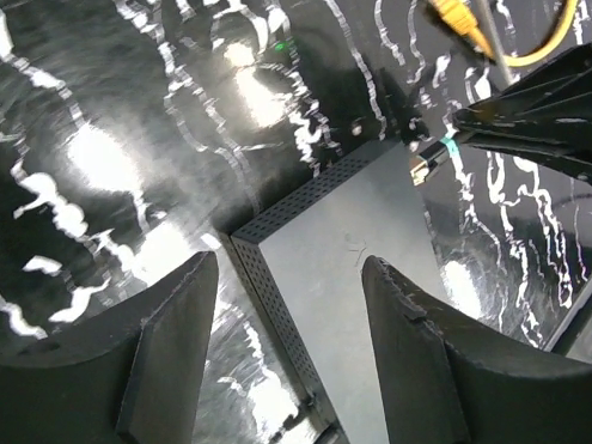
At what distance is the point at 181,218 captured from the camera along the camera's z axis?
0.670 feet

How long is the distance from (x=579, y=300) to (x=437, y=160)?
309mm

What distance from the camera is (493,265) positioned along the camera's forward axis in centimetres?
35.9

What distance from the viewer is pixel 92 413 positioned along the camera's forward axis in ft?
0.21

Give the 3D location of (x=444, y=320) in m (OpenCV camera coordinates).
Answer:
(0.029, 0.019, 0.092)

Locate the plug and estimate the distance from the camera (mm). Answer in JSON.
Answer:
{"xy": [428, 163], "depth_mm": 270}

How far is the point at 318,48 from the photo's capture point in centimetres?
23.3

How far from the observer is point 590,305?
1.611 feet

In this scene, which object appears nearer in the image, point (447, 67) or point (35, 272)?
point (35, 272)

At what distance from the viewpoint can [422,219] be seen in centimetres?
26.2

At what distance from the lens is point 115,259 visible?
0.624 ft

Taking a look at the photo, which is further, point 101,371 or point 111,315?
point 111,315

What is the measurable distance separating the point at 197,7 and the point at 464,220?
22.8 centimetres

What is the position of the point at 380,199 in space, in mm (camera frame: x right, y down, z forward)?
(44, -12, 240)

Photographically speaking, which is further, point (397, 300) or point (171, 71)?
point (171, 71)

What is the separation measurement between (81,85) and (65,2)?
0.096 ft

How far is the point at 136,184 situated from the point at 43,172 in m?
0.04

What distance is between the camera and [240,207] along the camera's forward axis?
22.1cm
